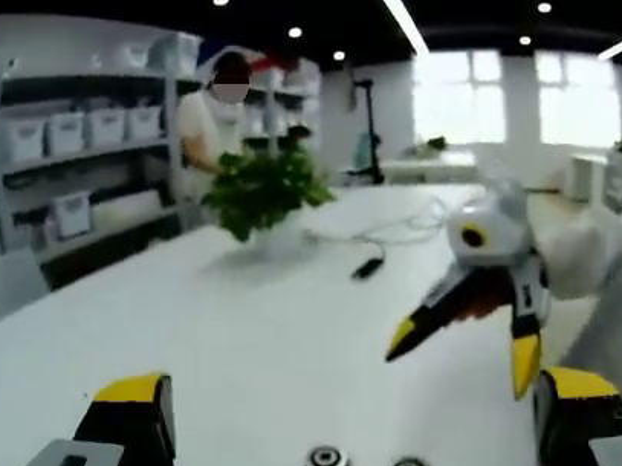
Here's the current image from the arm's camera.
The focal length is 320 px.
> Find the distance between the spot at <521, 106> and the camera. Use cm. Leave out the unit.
408.0
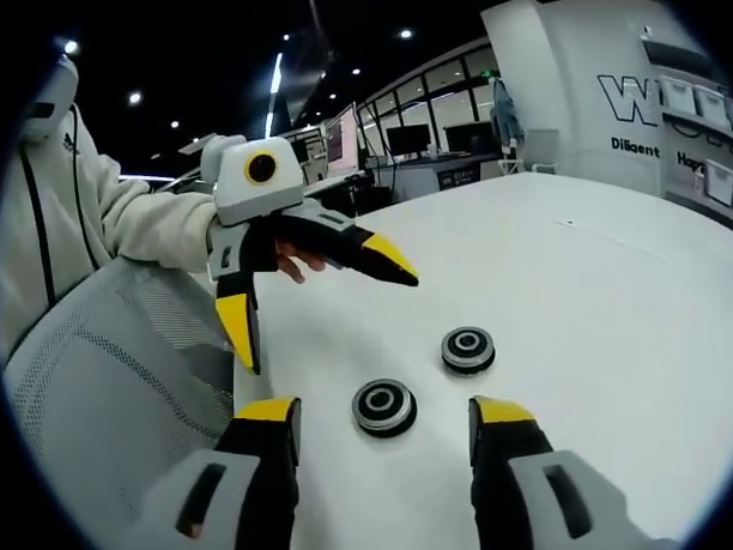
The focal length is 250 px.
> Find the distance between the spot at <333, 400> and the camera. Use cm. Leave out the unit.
18.7
